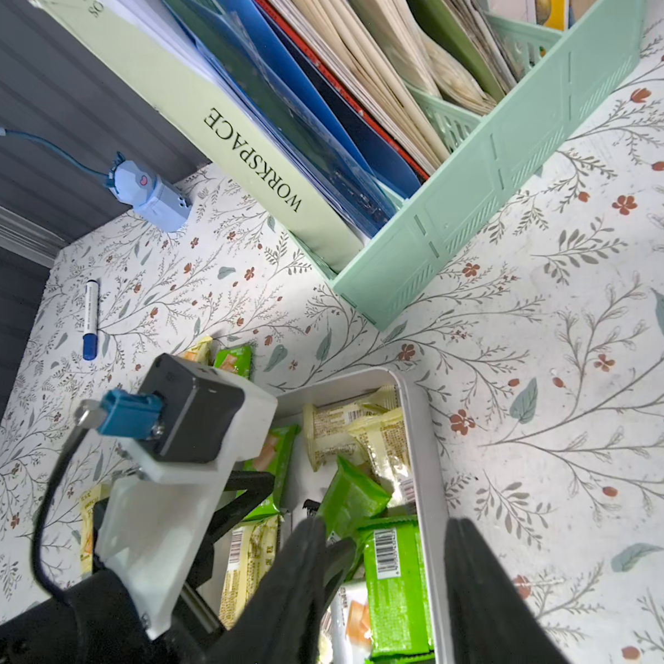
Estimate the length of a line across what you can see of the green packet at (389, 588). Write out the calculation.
True size ~ 3.6 cm
Edge pixels: (368, 590), (426, 585)
Size in pixels = sqrt((426 - 368)**2 + (590 - 585)**2) = 58 px
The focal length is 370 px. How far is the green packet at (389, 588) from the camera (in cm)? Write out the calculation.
Depth = focal length * true size / size in pixels = 370 * 3.6 / 58 = 23.0 cm
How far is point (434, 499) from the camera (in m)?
0.26
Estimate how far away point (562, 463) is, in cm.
25.7
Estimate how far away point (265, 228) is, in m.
0.50
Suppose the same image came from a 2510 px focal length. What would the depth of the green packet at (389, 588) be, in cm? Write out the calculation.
Depth = focal length * true size / size in pixels = 2510 * 3.6 / 58 = 155.8 cm
